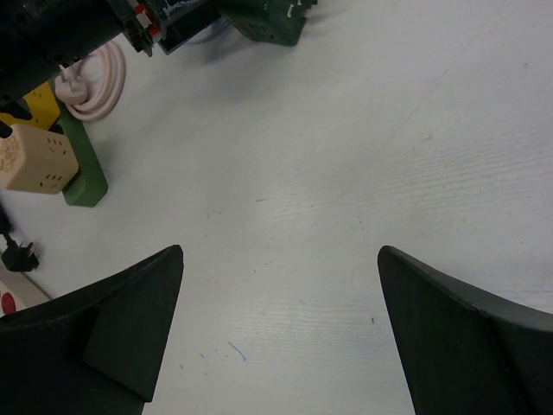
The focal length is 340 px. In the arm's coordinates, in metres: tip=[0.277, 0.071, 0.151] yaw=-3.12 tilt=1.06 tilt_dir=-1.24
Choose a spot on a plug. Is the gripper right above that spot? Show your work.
Plug: pixel (270, 21)
Spot straight below the gripper: (364, 251)
Gap right in the image ≈ -0.055 m
Gap up in the image ≈ 0.179 m
Image right, in the arm's axes = (cos(yaw), sin(yaw)) = (cos(-3.12), sin(-3.12)) = (-1.000, -0.022)
Image up, in the arm's axes = (-sin(yaw), cos(yaw)) = (0.022, -1.000)
Move = gap right × image right + gap up × image up = -0.055 × (-1.000, -0.022) + 0.179 × (0.022, -1.000) = (0.059, -0.178) m
Goal = tip + move = (0.277, 0.071) + (0.059, -0.178) = (0.336, -0.107) m
Distance to move = √(0.059² + (-0.178)²) = 0.188 m
Lined up (within 0.02 m)? 0.188 ≥ 0.02, so no
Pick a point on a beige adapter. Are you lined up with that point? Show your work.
Beige adapter: pixel (39, 163)
Spot straight below the gripper: (364, 251)
Gap right in the image ≈ -0.319 m
Gap up in the image ≈ 0.090 m
Image right, in the arm's axes = (cos(yaw), sin(yaw)) = (cos(-3.12), sin(-3.12)) = (-1.000, -0.022)
Image up, in the arm's axes = (-sin(yaw), cos(yaw)) = (0.022, -1.000)
Move = gap right × image right + gap up × image up = -0.319 × (-1.000, -0.022) + 0.090 × (0.022, -1.000) = (0.321, -0.083) m
Goal = tip + move = (0.277, 0.071) + (0.321, -0.083) = (0.598, -0.012) m
Distance to move = √(0.321² + (-0.083)²) = 0.332 m
Lined up (within 0.02 m)? 0.332 ≥ 0.02, so no
